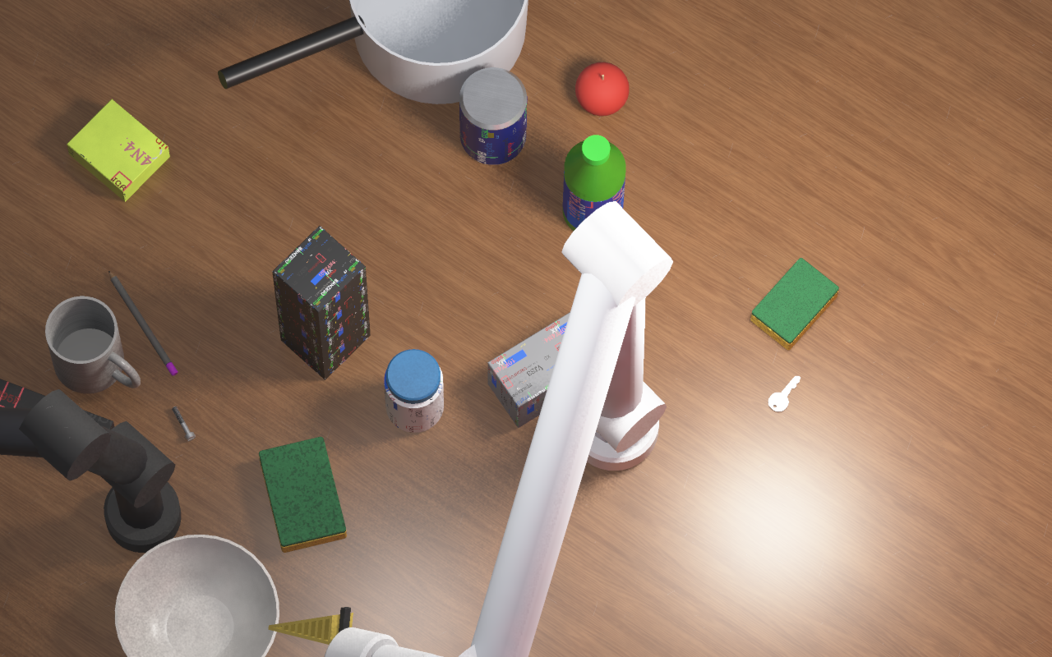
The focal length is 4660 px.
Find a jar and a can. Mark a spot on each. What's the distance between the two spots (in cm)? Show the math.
Jar: pixel (413, 391), depth: about 496.2 cm
Can: pixel (493, 116), depth: about 506.8 cm
Offset in the image plane: about 31.0 cm
Depth offset = 506.8 - 496.2 = 10.6 cm
Straight-line distance = sqrt(offset in the image plane^2 + depth offset^2) = sqrt(31.0^2 + 10.6^2) = 32.8 cm
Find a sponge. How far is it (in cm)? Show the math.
Location: (302, 494)
Edges: (290, 444), (315, 544)
Apparent size = sqrt((315 - 290)^2 + (544 - 444)^2) = 103 px
Real size: about 11.5 cm
Distance = focal length * real size / apparent size = 4660 * 11.5 / 103 = 520.3 cm
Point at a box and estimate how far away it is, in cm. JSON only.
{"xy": [322, 302], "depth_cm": 488.1}
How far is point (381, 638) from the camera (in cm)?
462.7
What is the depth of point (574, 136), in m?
5.179
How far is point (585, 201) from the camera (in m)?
5.040
